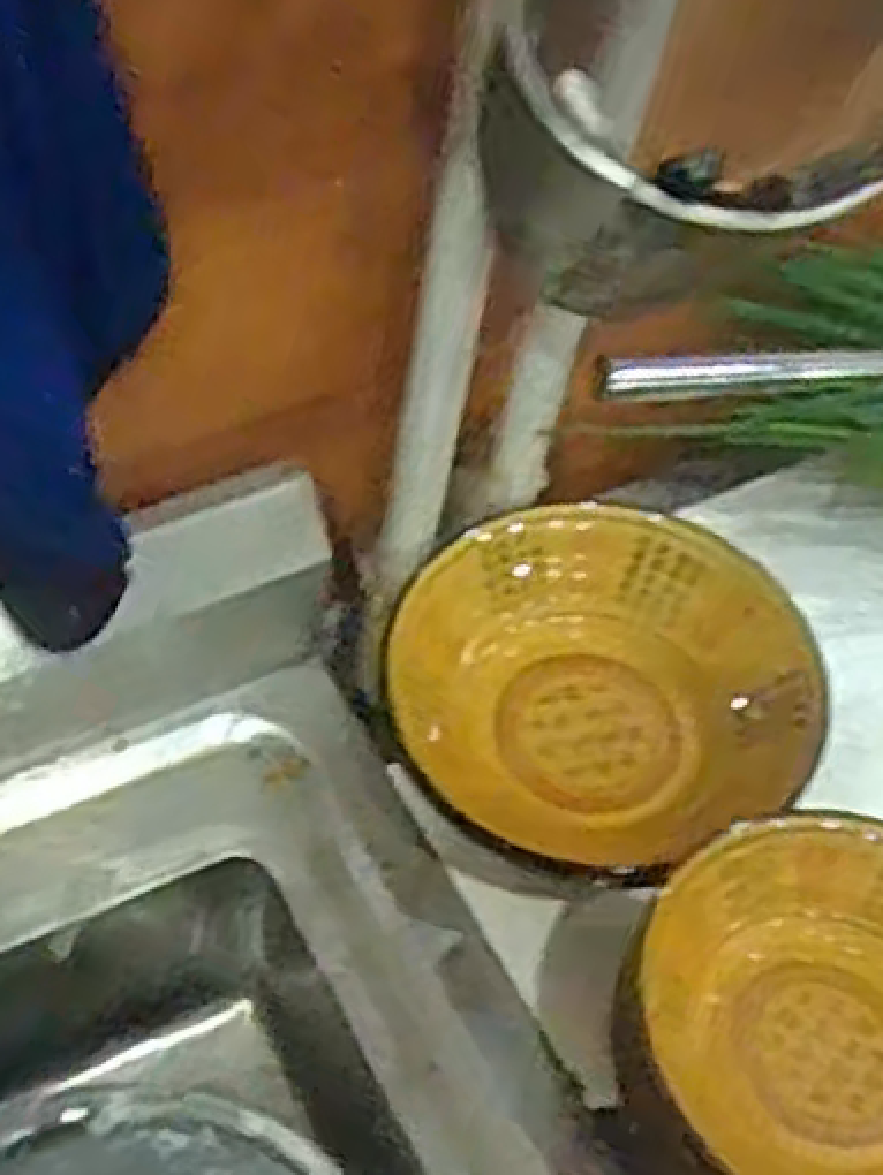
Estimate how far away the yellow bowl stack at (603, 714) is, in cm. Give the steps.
Endpoints: (379, 689), (829, 689)
Real size ≈ 21.9 cm
Size in pixels = 829 − 379 = 450 px
Focal length ≈ 1400 px
Depth = focal length × real size ÷ size in pixels = 1400 × 21.9 ÷ 450 = 68.1 cm
